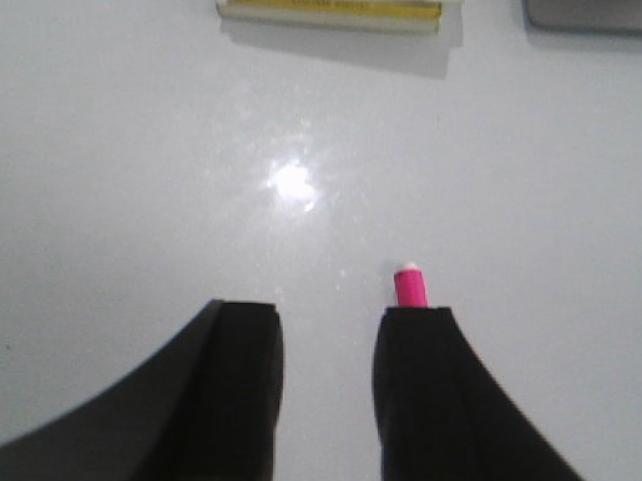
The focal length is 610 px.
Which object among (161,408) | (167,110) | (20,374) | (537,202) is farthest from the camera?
(167,110)

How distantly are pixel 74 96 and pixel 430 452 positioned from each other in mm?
383

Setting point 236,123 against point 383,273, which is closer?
point 383,273

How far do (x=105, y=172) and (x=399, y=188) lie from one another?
0.18m

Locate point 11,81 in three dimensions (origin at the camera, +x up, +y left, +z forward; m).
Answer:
(0.104, 0.201, 0.401)

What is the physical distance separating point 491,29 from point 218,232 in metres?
0.24

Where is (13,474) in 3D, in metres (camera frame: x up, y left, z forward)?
(-0.023, 0.031, 0.064)

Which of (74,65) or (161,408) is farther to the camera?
(74,65)

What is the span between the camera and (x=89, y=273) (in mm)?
351

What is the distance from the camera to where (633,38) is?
41.6cm

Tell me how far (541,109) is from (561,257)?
10.3 centimetres

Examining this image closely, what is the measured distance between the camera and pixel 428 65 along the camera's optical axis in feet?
1.34

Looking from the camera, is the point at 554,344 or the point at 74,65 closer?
the point at 554,344

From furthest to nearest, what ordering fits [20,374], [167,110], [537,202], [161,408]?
[167,110] → [537,202] → [20,374] → [161,408]

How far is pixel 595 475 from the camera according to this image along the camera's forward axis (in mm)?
313

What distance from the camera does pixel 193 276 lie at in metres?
0.35

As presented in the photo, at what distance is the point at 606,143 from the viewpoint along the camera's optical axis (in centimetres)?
38.4

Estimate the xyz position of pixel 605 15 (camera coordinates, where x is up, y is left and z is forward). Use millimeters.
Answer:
(155, -196, 414)

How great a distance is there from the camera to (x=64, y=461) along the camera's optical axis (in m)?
0.07

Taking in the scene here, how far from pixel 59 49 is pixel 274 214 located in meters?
0.19

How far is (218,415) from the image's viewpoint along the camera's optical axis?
0.276ft

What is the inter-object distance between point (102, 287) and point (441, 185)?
0.21 meters

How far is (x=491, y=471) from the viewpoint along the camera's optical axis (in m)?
0.07
